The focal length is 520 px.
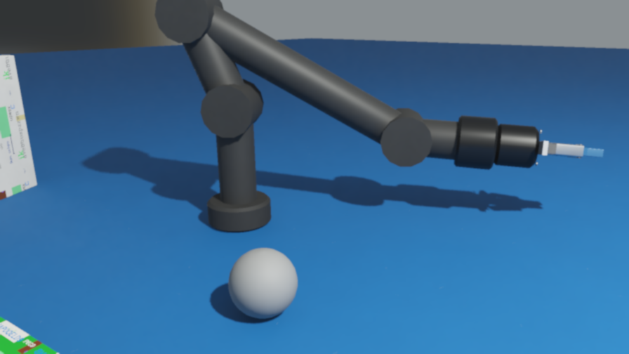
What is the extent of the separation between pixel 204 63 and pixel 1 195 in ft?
1.47

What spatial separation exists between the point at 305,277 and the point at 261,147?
2.018 ft

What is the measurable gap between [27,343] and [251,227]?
1.082 feet

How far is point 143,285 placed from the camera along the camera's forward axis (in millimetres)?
568

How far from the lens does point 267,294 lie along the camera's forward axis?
0.47 metres

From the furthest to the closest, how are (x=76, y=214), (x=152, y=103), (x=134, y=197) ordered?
(x=152, y=103) > (x=134, y=197) > (x=76, y=214)

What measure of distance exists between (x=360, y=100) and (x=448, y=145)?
0.427ft

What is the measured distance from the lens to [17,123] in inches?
34.03

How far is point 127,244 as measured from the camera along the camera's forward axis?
673 mm

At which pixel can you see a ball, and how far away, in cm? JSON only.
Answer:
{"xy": [262, 283], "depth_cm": 47.0}

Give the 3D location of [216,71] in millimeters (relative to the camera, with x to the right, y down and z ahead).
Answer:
(-124, -133, 656)

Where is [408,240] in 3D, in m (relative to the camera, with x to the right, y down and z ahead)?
(0.122, 0.082, 0.673)

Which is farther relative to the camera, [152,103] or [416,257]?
[152,103]

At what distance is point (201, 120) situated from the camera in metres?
1.46

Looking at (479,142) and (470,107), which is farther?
(470,107)

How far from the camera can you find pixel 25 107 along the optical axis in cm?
172.1

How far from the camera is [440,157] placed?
0.70m

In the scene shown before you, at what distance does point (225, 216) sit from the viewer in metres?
0.69
